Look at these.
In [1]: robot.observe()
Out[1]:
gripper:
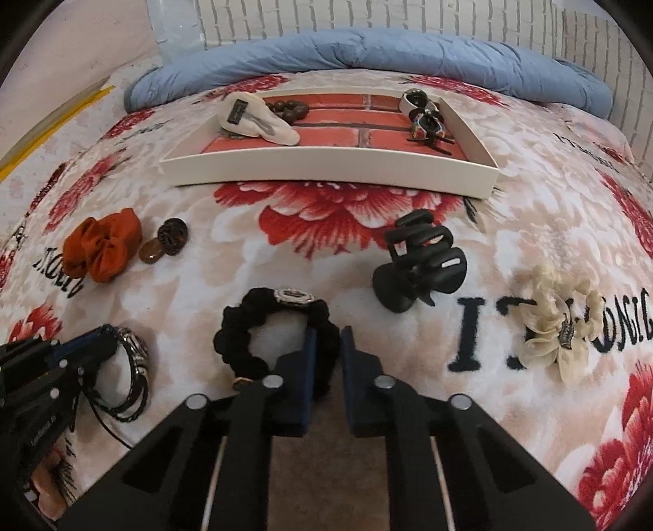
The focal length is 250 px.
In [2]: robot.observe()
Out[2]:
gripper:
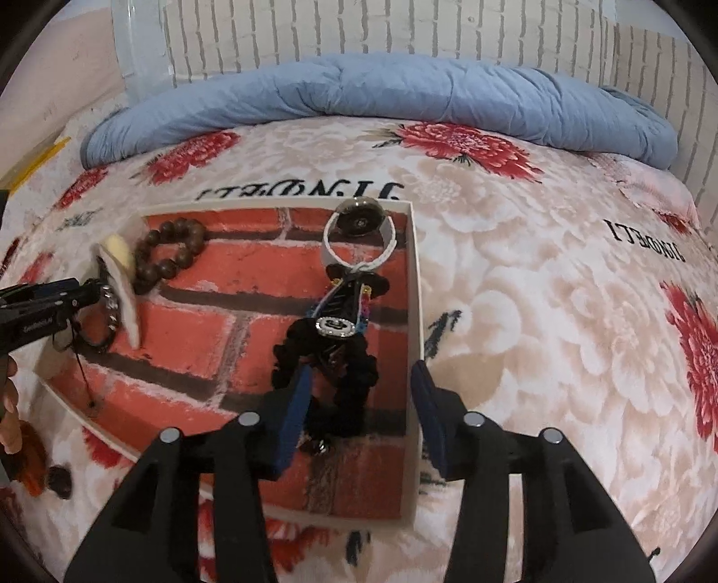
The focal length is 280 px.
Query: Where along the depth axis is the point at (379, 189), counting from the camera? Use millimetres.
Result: The depth is 308 mm.
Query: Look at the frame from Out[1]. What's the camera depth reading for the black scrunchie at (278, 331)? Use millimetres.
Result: I'd estimate 132 mm.
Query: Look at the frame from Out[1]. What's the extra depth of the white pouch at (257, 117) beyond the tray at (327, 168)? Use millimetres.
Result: Close to 63 mm.
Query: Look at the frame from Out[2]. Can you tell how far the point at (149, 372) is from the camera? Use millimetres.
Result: 159 mm, roughly.
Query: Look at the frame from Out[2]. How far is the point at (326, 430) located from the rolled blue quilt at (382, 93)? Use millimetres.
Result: 609 mm
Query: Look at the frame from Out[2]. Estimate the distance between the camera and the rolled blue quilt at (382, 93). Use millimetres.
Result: Somewhere near 476 mm.
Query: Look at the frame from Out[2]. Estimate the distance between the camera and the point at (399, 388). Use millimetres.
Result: Close to 161 mm.
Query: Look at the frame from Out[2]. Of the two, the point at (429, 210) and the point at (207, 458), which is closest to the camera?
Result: It's the point at (207, 458).
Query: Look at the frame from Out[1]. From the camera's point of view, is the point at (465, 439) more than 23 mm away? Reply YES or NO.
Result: YES.
